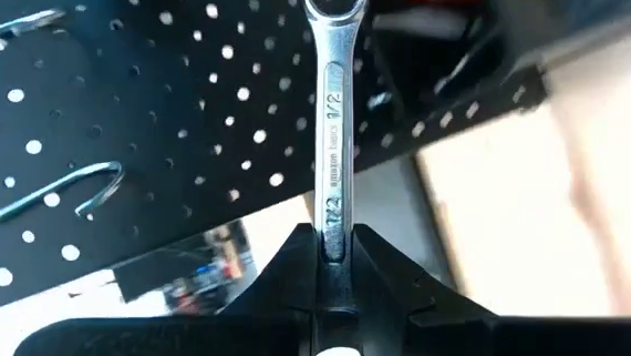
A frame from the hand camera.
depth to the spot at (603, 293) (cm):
32.4
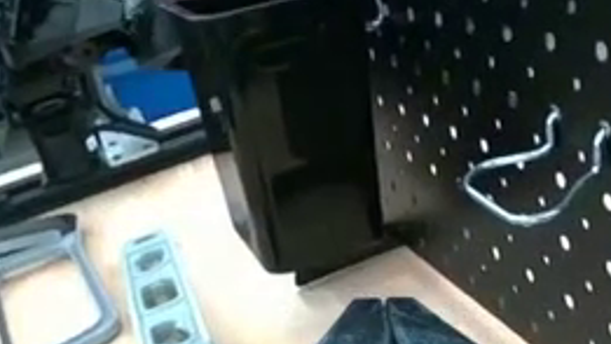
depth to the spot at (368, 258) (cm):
48.0
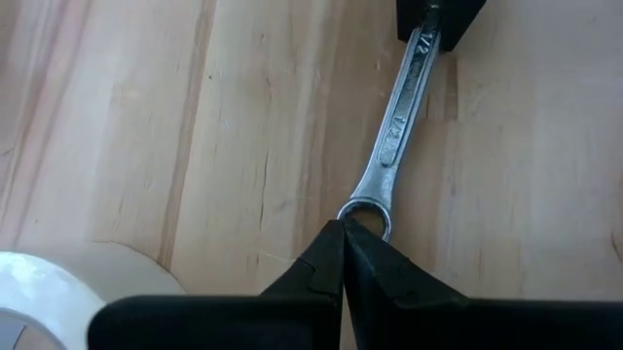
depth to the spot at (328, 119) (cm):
11.1
